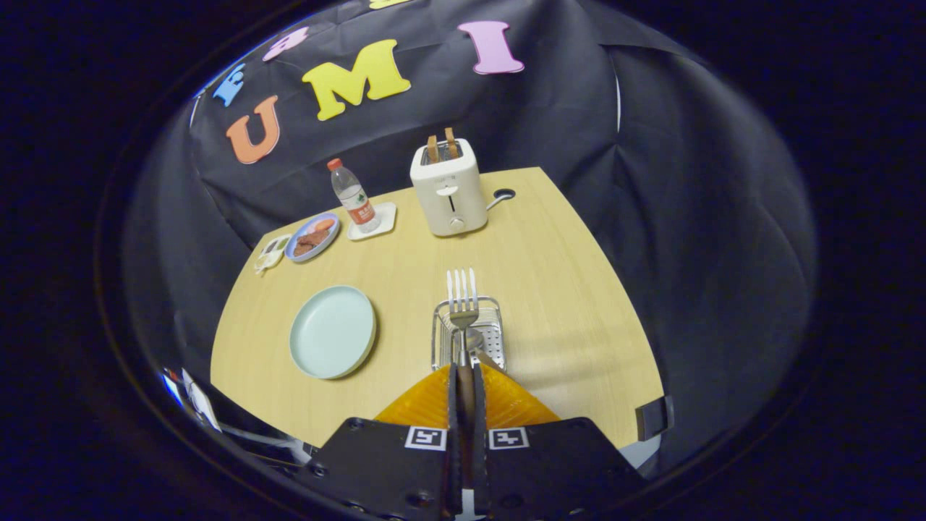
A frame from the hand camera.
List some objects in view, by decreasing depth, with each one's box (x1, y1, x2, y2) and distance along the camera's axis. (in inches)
- white square coaster: [347, 202, 397, 241], 23.9 in
- plate of food: [284, 212, 340, 263], 22.3 in
- plastic bottle: [328, 158, 381, 233], 17.6 in
- white toaster: [410, 138, 488, 237], 14.9 in
- light green plate: [289, 286, 376, 379], 14.1 in

